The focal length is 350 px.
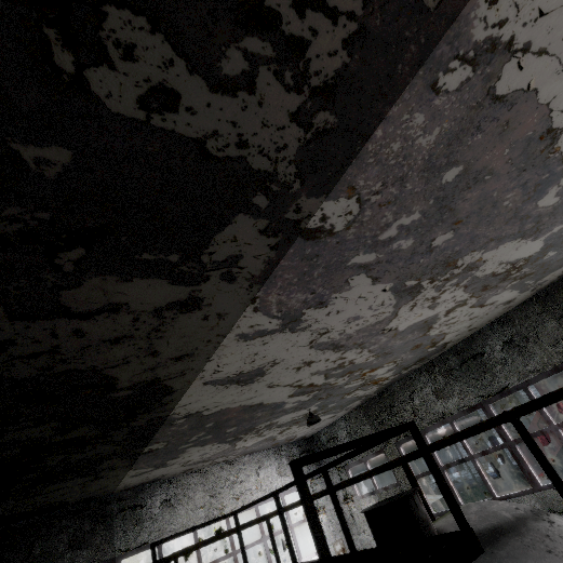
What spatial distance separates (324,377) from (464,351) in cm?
518

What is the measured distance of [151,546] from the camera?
4411 mm

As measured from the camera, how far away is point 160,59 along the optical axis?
2074 millimetres

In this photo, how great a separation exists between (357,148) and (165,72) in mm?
1771

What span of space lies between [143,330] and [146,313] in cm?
38

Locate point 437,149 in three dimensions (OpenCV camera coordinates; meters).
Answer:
(1.62, -1.37, 3.56)

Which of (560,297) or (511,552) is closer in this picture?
(511,552)

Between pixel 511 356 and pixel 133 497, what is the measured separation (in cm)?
1356

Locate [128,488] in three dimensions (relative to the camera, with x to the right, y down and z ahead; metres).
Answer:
(-5.51, 7.43, 12.63)

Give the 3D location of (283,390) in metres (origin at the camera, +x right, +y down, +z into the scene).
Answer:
(0.06, 2.82, 9.04)

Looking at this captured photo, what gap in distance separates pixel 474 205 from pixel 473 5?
2782 mm

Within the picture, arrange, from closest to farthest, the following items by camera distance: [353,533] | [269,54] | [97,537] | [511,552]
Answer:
[269,54]
[511,552]
[97,537]
[353,533]

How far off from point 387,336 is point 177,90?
24.0 ft

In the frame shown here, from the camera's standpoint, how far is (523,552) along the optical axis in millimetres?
3494

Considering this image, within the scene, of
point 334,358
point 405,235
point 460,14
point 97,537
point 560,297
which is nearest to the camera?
point 460,14

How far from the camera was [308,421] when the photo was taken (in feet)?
38.5

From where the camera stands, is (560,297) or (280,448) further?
(280,448)

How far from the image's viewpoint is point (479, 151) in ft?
12.5

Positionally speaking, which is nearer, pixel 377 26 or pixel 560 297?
pixel 377 26

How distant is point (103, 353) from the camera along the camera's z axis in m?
4.61

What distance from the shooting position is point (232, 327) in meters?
5.26

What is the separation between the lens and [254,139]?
274 centimetres

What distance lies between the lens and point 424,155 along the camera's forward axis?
3.56 m
